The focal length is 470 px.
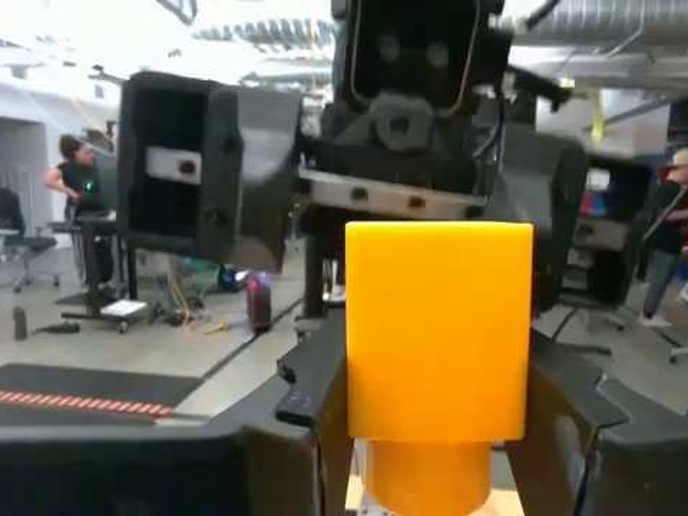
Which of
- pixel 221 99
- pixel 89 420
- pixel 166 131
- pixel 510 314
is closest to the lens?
pixel 510 314

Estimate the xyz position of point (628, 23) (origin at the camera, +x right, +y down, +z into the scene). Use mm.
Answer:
(2311, -1907, 3571)

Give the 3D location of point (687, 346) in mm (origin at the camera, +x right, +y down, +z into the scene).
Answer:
(2648, 680, 3333)

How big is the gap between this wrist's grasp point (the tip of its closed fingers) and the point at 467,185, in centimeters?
7.6

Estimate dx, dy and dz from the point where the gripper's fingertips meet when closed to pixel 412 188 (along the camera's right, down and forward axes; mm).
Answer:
(4, -44, 52)

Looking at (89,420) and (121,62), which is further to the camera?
(121,62)

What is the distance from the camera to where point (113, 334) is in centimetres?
414.7

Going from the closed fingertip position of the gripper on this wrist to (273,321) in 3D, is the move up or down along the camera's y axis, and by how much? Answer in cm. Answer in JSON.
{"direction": "down", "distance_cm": 58.5}

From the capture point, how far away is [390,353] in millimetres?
71

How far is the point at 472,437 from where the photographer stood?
76mm

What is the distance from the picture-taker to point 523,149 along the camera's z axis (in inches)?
5.29

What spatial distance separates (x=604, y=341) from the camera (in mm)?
3656

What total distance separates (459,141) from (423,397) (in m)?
0.12

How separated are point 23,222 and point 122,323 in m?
2.07

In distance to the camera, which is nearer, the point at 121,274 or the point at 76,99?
the point at 121,274

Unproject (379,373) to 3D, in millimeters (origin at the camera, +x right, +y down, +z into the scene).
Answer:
(6, 18, 73)

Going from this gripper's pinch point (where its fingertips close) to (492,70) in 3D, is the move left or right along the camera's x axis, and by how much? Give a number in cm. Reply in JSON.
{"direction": "right", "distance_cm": 3.7}

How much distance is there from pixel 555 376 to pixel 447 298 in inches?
0.86

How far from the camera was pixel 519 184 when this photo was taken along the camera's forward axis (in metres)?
0.13

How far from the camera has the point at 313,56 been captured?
478.0cm

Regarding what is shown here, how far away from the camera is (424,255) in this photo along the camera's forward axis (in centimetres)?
6.8

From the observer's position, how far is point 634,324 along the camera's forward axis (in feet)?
13.33

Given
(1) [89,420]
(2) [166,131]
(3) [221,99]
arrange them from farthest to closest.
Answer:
(1) [89,420], (2) [166,131], (3) [221,99]

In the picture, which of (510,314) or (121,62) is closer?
(510,314)

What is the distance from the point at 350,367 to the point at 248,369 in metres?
3.52

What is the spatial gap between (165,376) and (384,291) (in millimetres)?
3575

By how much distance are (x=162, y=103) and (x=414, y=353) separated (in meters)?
0.13
